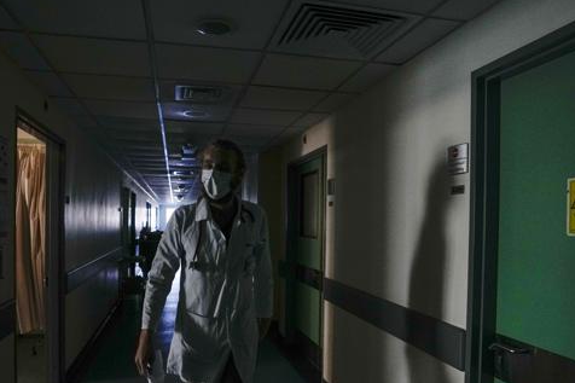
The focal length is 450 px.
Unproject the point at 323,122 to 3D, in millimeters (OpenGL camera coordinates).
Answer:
(333, 637, -4333)

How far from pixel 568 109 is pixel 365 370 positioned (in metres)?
2.15

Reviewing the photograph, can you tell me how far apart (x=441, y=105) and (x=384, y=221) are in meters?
0.85

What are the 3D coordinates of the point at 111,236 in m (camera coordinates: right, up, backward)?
(-2.75, -0.71, -6.84)

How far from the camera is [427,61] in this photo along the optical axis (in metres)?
2.54

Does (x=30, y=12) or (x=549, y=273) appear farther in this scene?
(x=30, y=12)

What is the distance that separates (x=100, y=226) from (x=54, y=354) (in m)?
2.36

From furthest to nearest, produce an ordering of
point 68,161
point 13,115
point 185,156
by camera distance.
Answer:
point 185,156
point 68,161
point 13,115

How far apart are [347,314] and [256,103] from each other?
1842 millimetres

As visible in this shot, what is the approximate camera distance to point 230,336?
6.31 feet

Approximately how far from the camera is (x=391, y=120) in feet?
9.57

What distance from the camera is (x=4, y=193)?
8.16 ft

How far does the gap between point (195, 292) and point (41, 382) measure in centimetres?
283

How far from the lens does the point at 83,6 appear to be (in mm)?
2022

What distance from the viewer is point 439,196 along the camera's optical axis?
2327 mm

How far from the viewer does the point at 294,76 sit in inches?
118

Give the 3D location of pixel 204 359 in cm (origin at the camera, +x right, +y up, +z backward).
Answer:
(-37, -76, -193)

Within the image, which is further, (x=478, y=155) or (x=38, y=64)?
(x=38, y=64)

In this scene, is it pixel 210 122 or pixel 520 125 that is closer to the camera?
pixel 520 125

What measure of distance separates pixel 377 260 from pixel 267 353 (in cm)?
257

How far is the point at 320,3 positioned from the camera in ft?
6.58

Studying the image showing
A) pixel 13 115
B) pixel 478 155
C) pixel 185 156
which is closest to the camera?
pixel 478 155

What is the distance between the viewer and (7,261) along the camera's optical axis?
8.26 feet
